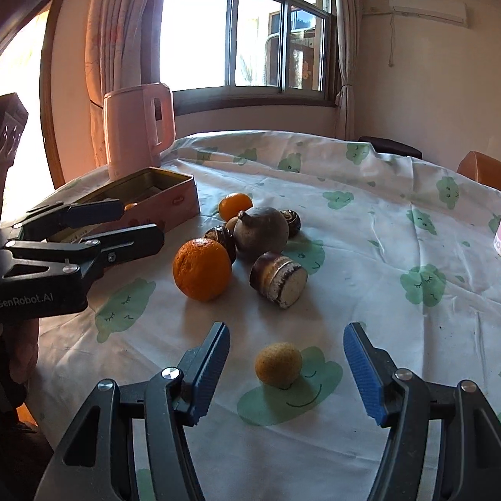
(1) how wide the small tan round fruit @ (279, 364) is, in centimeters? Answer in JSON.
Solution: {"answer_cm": 2.6}
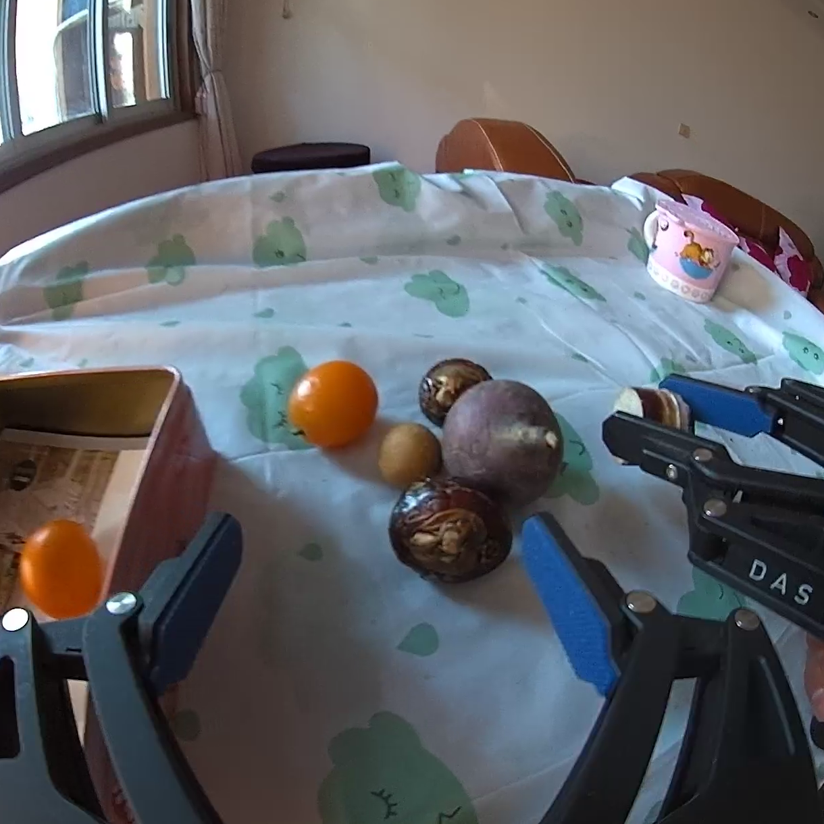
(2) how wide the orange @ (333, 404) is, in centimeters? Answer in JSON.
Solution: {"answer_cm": 3.8}
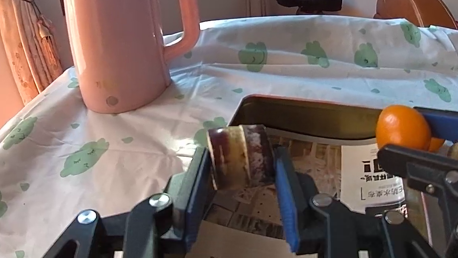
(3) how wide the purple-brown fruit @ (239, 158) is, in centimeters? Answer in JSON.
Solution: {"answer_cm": 2.7}
